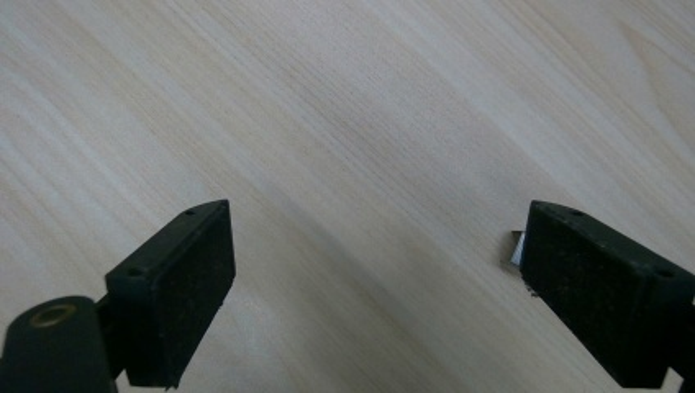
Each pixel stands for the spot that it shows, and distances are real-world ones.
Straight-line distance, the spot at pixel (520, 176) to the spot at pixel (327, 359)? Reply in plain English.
3.9 inches
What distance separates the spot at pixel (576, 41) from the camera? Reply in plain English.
It's about 5.6 inches away.
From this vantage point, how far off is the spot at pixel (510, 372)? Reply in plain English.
It's about 5.0 inches away.
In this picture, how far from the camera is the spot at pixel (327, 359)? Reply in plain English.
I'd say 5.0 inches.
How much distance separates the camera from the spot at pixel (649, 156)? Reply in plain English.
5.5 inches.
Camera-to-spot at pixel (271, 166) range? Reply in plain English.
It's about 5.2 inches away.
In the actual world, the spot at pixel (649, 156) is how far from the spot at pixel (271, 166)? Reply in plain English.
Somewhere around 5.8 inches.
